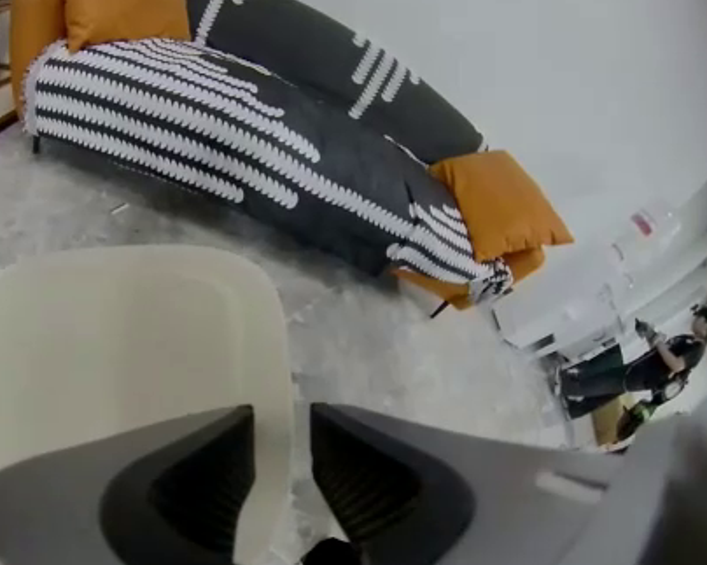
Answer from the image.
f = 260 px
How far away does the black-and-white striped sofa at pixel (273,132) sit from the point where this was shot?
Options: 24 cm | 51 cm
-> 51 cm
How far away does the spot at pixel (277,39) sit from the point where this was shot?
Options: 33 cm | 71 cm
-> 71 cm
Need the closer of the spot at pixel (455,294) and the spot at pixel (217,207) to the camera.
Options: the spot at pixel (455,294) | the spot at pixel (217,207)
-> the spot at pixel (217,207)
Distance of the spot at pixel (93,188) from the lens?
Options: 14 cm | 50 cm | 7 cm | 26 cm
-> 50 cm
What depth would a depth sensor at the camera report for the spot at pixel (105,119)?
Options: 35 cm | 21 cm
-> 35 cm
Find the distance between the spot at pixel (247,100) and the camera.
Options: 85 cm | 50 cm | 29 cm
-> 50 cm
Tell me the distance from the camera to the spot at pixel (286,216).
Options: 277 cm | 30 cm | 63 cm | 132 cm
-> 63 cm
